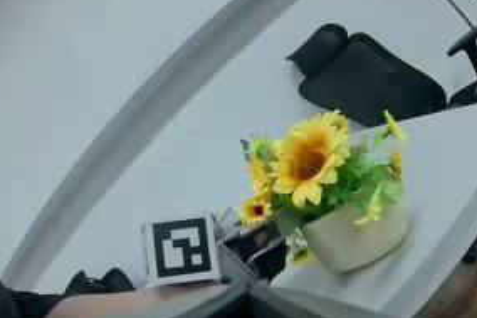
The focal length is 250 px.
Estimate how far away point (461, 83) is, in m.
1.255
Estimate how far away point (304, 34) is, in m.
1.172
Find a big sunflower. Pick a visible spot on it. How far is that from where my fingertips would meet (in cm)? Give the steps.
Where the fingertips would meet: pixel (245, 286), depth ≈ 10.7 cm
Big sunflower: pixel (313, 150), depth ≈ 26.1 cm
Ahead = object depth − fingertip depth = 26.1 − 10.7 = 15.4 cm
Right of the fingertips ≈ 6.1 cm
Down from the fingertips ≈ -7.0 cm
Distance = √(ahead² + right² + down²) = √(15.4² + 6.1² + (-7.0)²) = 18.0 cm
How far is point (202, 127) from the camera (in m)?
1.155
